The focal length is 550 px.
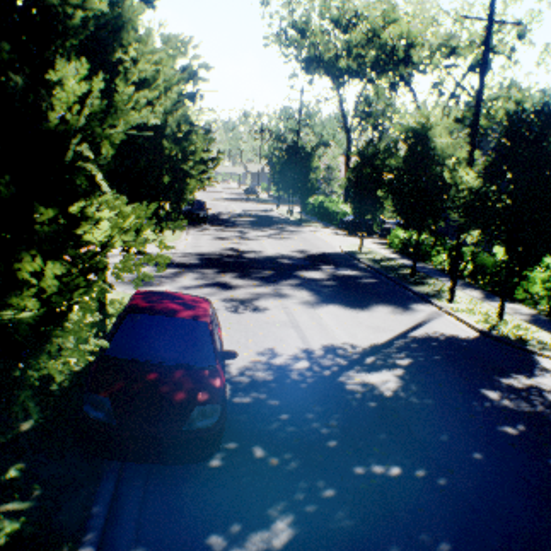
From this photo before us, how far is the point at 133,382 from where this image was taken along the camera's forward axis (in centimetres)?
718

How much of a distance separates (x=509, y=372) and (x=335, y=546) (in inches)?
301

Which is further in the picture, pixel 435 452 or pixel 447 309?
pixel 447 309

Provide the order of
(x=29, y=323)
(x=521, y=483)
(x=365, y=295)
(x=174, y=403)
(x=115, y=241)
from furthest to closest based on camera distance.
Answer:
(x=365, y=295)
(x=521, y=483)
(x=174, y=403)
(x=115, y=241)
(x=29, y=323)

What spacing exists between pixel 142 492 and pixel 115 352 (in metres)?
2.03

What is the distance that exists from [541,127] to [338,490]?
1196 cm

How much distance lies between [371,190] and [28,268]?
27.3m

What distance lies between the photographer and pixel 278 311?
52.0 ft

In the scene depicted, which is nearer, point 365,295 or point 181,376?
point 181,376

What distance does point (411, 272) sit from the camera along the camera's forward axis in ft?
75.7

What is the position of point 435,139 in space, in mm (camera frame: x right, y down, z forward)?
(6415, -5460, 21641)

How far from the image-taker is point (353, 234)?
39.4m

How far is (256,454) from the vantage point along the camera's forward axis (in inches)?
304

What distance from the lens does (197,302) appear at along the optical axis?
30.9 ft

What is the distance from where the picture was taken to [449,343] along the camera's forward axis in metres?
14.0

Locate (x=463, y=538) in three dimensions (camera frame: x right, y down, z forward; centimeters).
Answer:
(214, 298, 620)

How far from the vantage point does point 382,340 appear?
13.8 metres

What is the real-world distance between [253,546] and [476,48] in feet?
111

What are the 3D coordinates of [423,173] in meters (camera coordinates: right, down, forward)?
(5.76, -3.97, 21.01)

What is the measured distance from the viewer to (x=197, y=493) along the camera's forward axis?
6693mm

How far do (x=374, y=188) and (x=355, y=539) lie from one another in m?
24.7

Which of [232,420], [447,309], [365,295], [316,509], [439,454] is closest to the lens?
[316,509]

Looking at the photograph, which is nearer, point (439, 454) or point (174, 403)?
point (174, 403)
